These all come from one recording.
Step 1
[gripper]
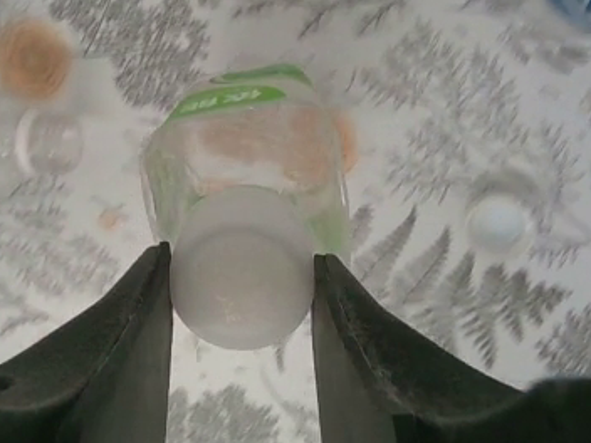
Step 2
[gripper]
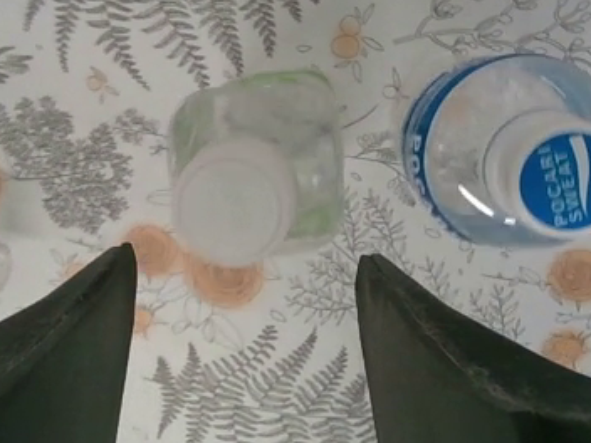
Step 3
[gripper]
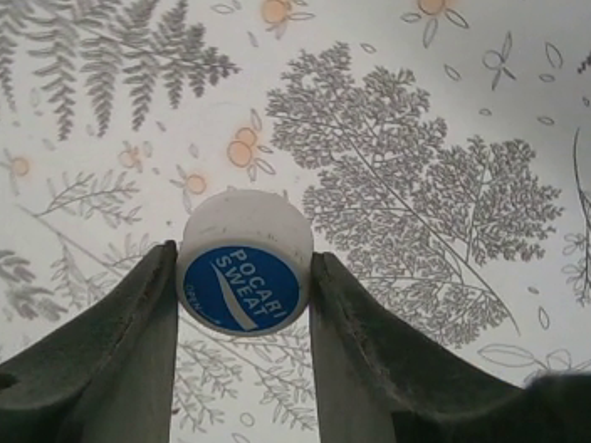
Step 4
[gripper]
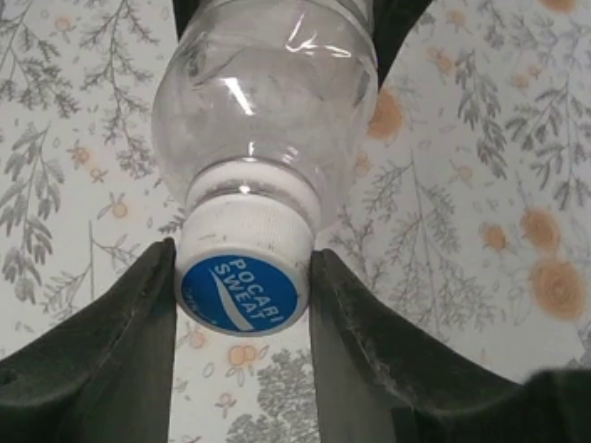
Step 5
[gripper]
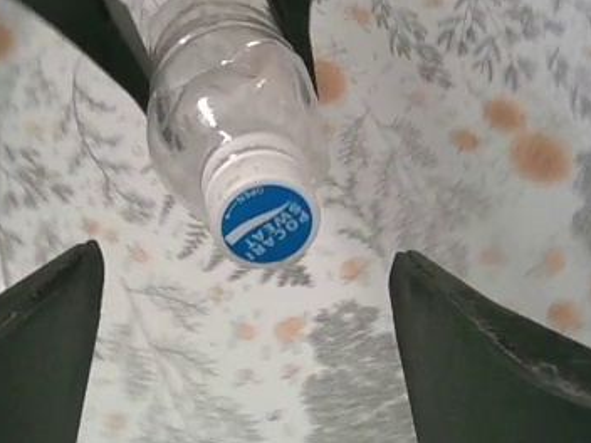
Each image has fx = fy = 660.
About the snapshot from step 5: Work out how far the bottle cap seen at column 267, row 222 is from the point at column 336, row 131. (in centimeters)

32.4

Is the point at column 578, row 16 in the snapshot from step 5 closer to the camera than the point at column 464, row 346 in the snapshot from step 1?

no

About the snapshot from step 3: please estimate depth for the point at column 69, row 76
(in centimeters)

28.8

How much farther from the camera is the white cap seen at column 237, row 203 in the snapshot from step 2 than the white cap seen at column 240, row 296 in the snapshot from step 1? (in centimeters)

3.0

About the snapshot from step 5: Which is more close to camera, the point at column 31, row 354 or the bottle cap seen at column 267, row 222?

point at column 31, row 354

